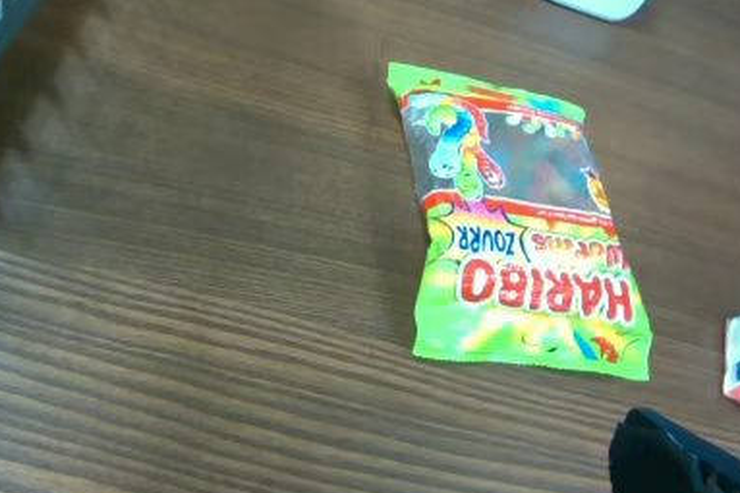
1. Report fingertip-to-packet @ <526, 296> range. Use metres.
0.249 m
